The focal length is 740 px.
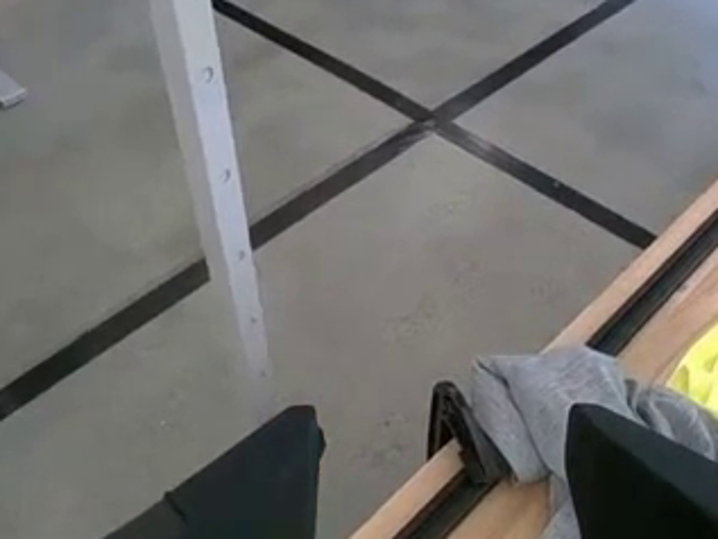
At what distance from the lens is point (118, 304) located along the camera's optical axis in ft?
5.49

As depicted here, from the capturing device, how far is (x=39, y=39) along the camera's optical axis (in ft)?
8.19

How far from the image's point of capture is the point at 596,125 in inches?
86.29

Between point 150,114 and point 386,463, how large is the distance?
4.375 feet

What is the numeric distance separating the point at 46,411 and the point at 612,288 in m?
1.24

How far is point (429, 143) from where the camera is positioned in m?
2.12

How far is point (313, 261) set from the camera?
1.79 meters

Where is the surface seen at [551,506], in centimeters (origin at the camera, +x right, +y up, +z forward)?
(12.6, -15.4, 46.5)

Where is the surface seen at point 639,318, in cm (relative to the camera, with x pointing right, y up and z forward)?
(22.7, -3.9, 58.2)

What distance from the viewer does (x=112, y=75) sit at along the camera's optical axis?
2.35m

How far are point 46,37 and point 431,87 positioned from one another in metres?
1.29

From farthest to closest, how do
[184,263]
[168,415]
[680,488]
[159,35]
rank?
[184,263]
[168,415]
[159,35]
[680,488]

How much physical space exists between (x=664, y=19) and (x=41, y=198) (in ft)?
7.07

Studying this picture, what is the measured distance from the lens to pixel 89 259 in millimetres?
1779

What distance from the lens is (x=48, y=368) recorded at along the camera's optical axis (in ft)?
5.08

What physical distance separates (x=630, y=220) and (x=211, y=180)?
1.62m

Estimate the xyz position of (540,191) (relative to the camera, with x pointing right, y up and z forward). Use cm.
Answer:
(49.0, 20.9, 198.1)

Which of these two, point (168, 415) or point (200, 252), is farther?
point (200, 252)

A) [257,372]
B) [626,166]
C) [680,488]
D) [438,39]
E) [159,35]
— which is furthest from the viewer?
[438,39]

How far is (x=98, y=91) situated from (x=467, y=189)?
46.06 inches

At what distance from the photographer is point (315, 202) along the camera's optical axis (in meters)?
1.94

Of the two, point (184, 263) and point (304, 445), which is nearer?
point (304, 445)
